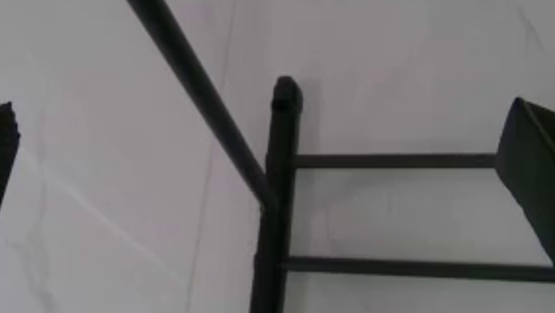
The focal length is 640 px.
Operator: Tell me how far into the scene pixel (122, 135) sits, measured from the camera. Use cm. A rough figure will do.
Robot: 93 cm
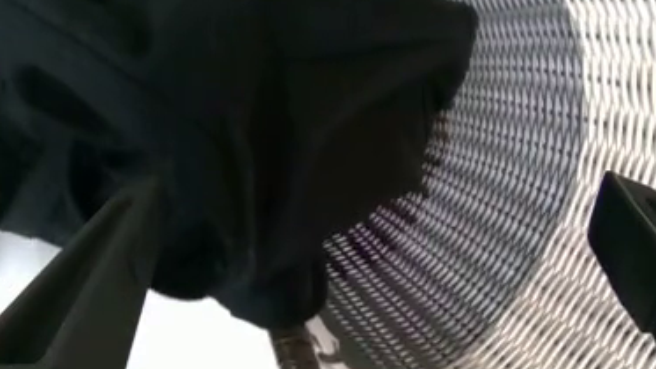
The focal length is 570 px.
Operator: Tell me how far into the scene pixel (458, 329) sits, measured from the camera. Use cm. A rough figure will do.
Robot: 53 cm
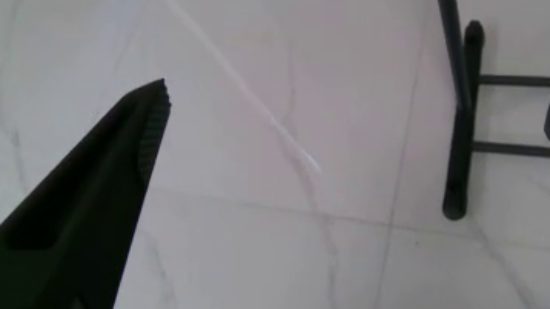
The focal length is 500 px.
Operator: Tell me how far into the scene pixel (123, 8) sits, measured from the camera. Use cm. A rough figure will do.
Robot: 133 cm
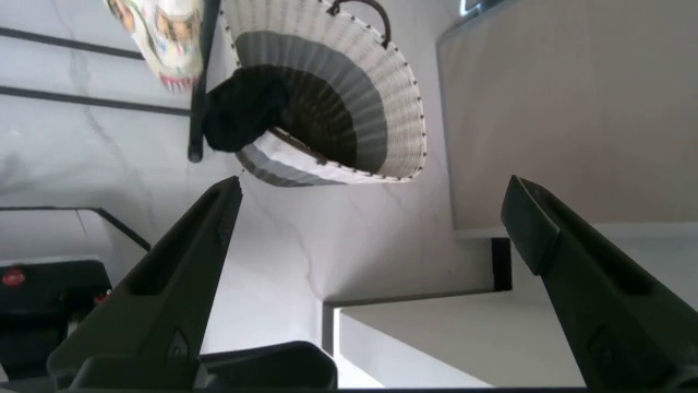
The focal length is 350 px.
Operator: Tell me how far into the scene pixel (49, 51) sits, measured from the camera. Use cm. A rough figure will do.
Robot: 86 cm
